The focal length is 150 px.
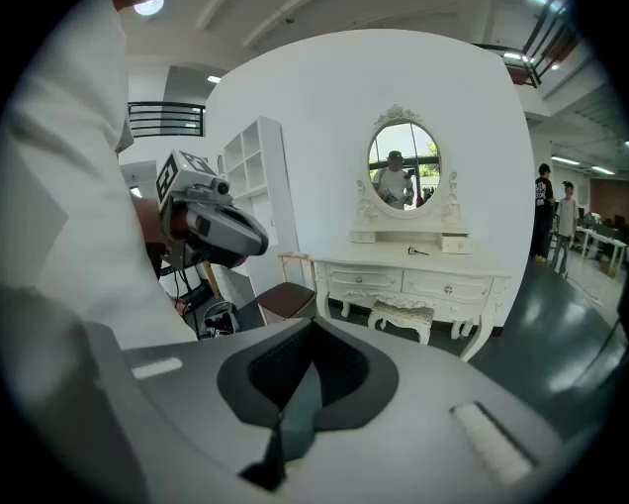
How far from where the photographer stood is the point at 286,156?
4.102 ft

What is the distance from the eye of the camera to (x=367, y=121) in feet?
2.58

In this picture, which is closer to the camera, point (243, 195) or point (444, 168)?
point (444, 168)

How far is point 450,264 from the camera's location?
508 millimetres

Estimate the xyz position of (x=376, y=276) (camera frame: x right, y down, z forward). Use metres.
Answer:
(0.295, 0.119, 0.679)

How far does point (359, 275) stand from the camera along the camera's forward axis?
719 mm

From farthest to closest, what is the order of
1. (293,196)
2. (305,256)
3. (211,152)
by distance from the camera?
1. (211,152)
2. (293,196)
3. (305,256)

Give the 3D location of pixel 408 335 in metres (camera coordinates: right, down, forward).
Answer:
(0.775, 0.688, 1.020)

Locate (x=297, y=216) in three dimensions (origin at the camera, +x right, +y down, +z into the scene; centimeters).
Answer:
(-16.9, -34.7, 142.5)

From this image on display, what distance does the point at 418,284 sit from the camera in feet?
1.91

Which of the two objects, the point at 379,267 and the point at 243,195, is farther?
the point at 243,195

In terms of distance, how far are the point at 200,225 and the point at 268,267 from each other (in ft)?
3.75

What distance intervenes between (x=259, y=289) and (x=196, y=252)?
43.38 inches

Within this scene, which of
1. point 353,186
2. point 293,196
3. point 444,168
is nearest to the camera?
point 444,168

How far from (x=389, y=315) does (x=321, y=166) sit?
3.861ft

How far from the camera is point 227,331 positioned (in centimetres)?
117.8

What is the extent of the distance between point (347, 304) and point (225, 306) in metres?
1.42

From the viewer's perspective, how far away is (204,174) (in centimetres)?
15.0

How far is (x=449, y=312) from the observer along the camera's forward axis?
51.4 centimetres

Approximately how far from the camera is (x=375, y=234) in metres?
0.91

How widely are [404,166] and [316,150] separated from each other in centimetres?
68.3

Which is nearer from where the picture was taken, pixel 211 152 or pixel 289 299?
pixel 289 299

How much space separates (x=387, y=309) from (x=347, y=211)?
74.8 cm
